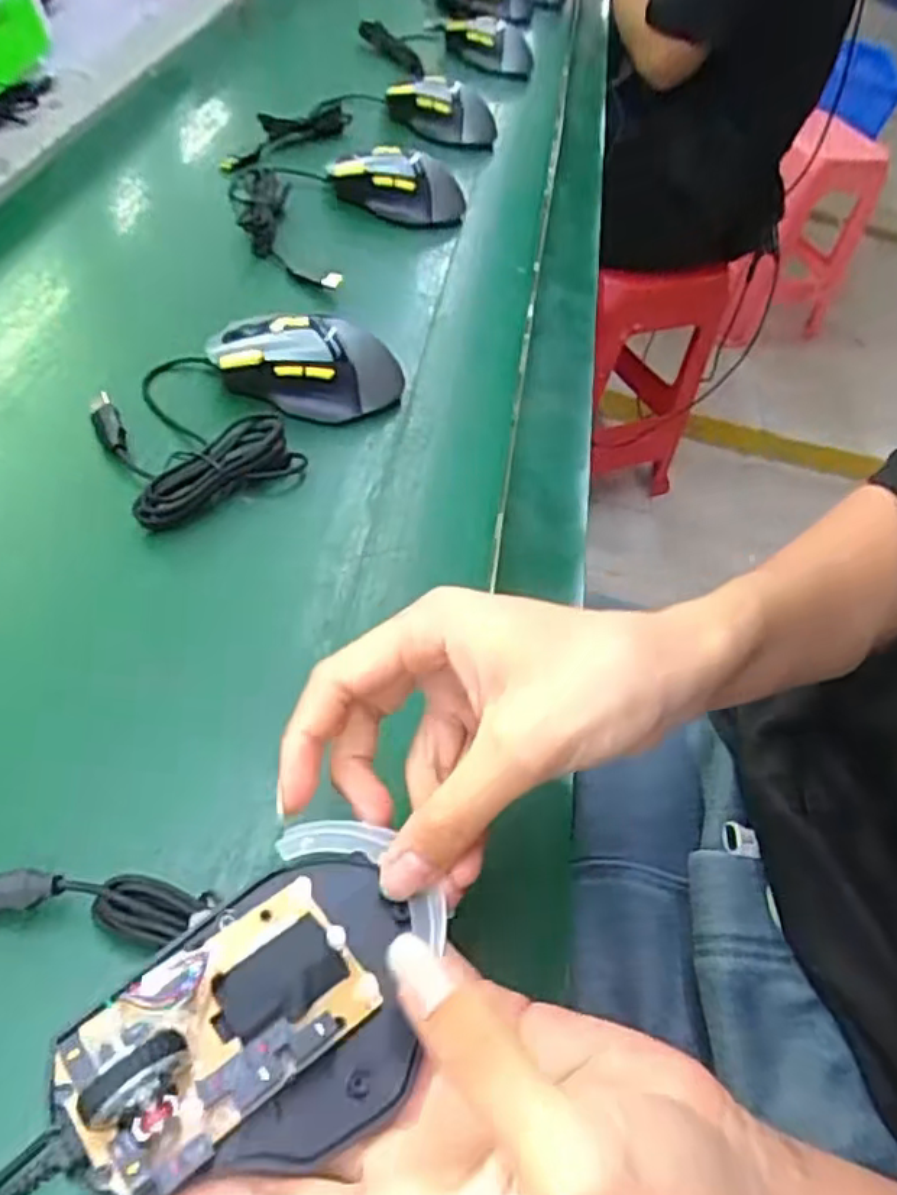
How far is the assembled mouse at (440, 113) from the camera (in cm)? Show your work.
Edges: (383, 98), (496, 126)
Physical span ≈ 12.1 cm
Span in pixels = sqrt((496 - 383)^2 + (126 - 98)^2) = 116 px
Focal length ≈ 800 px
Depth = focal length * physical span / span in pixels = 800 * 12.1 / 116 = 83.4 cm
